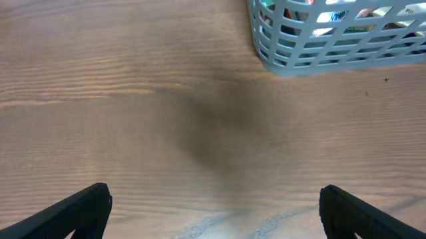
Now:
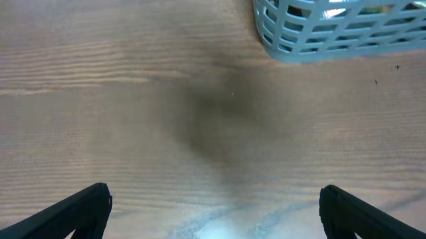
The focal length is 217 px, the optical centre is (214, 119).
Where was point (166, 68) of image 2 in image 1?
[170, 81]
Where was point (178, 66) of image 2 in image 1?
[181, 78]
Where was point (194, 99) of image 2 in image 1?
[195, 109]
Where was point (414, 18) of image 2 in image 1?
[395, 35]
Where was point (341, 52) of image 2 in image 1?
[333, 66]
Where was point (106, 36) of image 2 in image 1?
[114, 51]
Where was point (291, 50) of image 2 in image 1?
[285, 64]
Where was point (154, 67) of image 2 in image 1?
[158, 80]
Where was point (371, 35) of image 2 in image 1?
[358, 51]
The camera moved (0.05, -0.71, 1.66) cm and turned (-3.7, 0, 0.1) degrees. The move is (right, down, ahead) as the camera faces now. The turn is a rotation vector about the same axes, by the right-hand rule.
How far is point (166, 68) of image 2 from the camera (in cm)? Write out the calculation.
In image 1: (170, 81)
Lens distortion: small
Corrected for the turn = (170, 81) rotated by (3.7, 0, -0.1) degrees = (169, 66)
Shift in x = 169 − 166 = 3 px, too small to triangulate
Estimated depth ≈ 32.8 cm
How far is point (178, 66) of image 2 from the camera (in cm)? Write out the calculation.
In image 1: (181, 78)
Lens distortion: small
Corrected for the turn = (181, 78) rotated by (3.7, 0, -0.1) degrees = (180, 63)
Shift in y = 63 − 66 = -3 px, too small to triangulate
Estimated depth ≈ 32.7 cm
